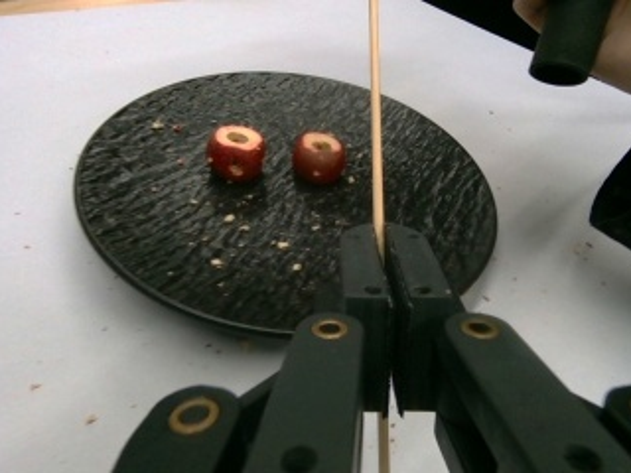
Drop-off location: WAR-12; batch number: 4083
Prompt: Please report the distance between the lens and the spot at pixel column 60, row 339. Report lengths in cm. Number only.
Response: 16.3

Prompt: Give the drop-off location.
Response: WAR-12

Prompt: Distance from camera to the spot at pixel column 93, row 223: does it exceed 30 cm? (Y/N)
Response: N.

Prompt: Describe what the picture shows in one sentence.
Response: A dark gripper holds a thin wooden stick in front of a round black plate with two small red, round items and scattered crumbs on it, all on a white surface.

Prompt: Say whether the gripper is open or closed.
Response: Closed on a stick

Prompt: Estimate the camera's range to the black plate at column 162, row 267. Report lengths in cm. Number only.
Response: 16.9

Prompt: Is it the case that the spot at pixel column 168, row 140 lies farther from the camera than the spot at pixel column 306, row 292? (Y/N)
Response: Y.

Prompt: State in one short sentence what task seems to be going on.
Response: The gripper seems to be skewering small red pieces of food with a thin wooden stick.

